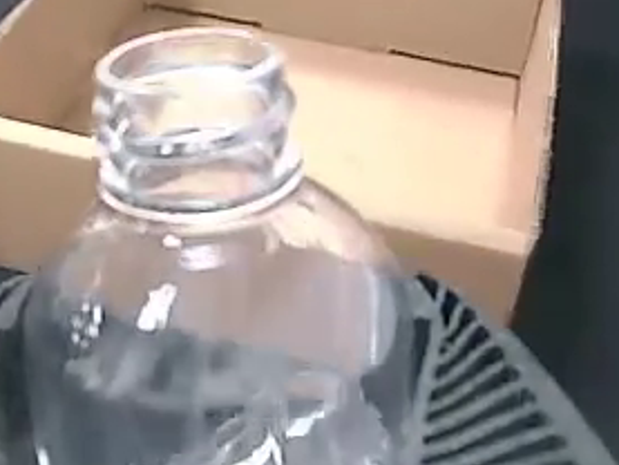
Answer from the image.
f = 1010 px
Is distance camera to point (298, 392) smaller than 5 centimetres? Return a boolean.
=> False
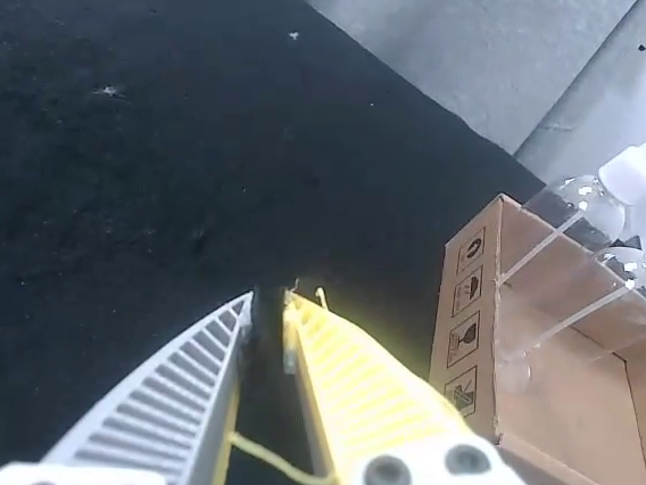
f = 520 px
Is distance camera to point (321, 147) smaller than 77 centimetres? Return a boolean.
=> True
